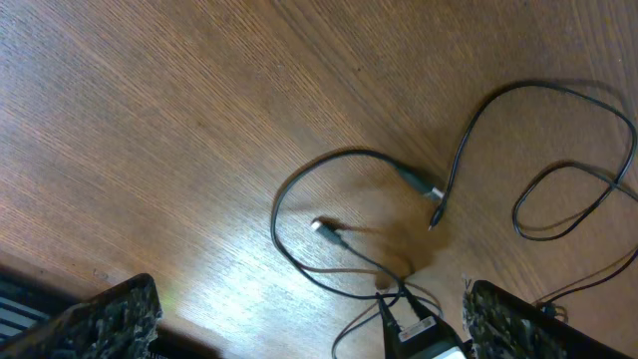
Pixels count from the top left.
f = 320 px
Query: I need to know: is the point at column 92, row 203 over 13 inches from the camera?
Result: No.
Query: what depth is the point at column 172, row 338 at
Reply in plain English.
Result: 14.2 inches from the camera.
Query: Less than 14 inches between the lens and the point at column 272, row 34?
Result: Yes.
Query: Give me the depth of the point at column 482, row 113. Reply in plain English.
Result: About 10.7 inches from the camera.
Query: Measure the point at column 19, row 256 to the point at column 580, row 25, straight line. Reply in plain English.
Result: Around 19.5 inches.
